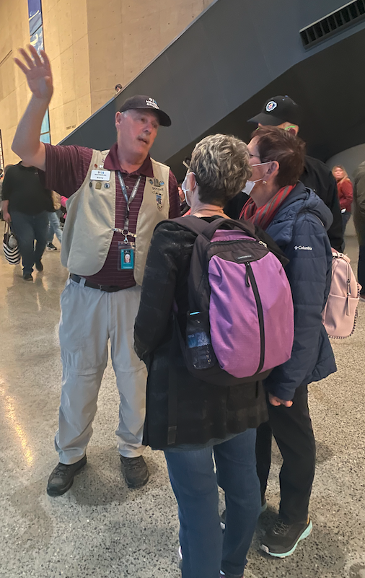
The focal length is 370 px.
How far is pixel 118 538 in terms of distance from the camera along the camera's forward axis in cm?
159

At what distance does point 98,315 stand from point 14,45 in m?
18.5

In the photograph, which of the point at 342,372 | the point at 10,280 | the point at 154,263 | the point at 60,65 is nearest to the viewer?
the point at 154,263

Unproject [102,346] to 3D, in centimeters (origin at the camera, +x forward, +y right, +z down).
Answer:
(182, -40, 28)

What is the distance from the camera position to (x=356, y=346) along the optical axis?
3.46 meters

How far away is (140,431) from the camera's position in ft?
6.45

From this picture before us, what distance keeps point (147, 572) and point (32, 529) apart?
1.83 feet

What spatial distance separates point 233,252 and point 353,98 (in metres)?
6.78

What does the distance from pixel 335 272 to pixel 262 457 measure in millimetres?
906

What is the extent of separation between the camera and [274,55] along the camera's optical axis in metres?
5.91

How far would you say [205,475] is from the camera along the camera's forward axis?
1091 mm

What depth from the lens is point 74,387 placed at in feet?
5.94

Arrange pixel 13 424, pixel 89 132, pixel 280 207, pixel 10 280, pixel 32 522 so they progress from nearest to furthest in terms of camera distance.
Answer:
pixel 280 207 → pixel 32 522 → pixel 13 424 → pixel 10 280 → pixel 89 132

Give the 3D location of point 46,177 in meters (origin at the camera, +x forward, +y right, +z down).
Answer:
(1.63, -0.60, -0.49)

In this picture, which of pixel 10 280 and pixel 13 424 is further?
pixel 10 280

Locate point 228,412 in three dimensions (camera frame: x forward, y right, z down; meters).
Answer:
(1.09, 0.14, 0.36)

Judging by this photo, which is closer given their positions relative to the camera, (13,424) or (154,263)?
(154,263)

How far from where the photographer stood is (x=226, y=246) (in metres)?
1.01

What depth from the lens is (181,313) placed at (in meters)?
1.07

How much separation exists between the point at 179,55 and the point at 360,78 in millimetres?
3305

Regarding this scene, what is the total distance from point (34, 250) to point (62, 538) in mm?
5236

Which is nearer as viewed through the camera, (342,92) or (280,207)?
(280,207)

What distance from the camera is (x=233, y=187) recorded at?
1.08 meters
